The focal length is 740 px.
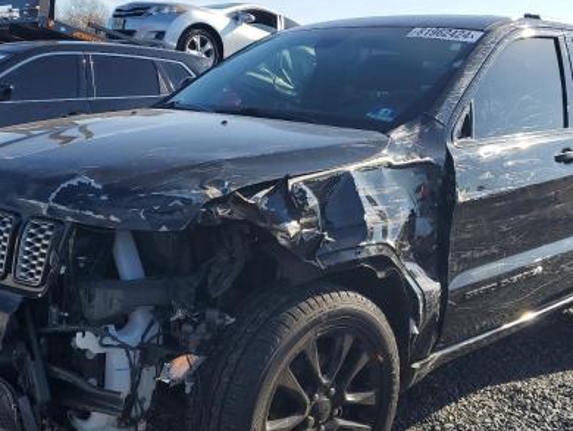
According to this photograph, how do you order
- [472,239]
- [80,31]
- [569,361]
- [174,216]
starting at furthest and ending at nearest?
[80,31] > [569,361] > [472,239] > [174,216]

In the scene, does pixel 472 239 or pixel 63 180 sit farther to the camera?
pixel 472 239

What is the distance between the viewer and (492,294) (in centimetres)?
334

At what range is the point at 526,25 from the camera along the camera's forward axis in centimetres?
377

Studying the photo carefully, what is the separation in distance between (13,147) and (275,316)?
118 centimetres

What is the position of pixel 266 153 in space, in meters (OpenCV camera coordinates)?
(-0.07, -0.21, 2.59)

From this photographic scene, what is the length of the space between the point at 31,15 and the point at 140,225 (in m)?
7.31

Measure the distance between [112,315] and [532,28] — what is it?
2677 millimetres

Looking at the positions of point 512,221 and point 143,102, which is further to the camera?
point 143,102

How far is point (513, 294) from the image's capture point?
3506 millimetres

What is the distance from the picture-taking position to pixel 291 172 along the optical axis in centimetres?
250

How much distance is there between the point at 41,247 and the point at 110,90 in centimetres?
526

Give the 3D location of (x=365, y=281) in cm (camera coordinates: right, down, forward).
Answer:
(30, 25, 282)

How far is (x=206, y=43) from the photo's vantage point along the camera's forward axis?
11.2 m

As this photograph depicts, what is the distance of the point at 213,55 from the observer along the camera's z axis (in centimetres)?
1122

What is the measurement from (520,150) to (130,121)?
69.6 inches

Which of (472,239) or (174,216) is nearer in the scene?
(174,216)

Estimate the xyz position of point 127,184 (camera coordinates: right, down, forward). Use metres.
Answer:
(-0.49, -0.09, 2.29)

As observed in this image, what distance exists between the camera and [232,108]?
361cm

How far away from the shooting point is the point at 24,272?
2.29 m

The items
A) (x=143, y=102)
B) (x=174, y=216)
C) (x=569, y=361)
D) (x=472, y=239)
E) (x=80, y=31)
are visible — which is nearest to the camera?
(x=174, y=216)

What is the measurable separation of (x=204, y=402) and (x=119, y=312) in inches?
15.9

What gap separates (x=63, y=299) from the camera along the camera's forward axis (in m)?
2.31
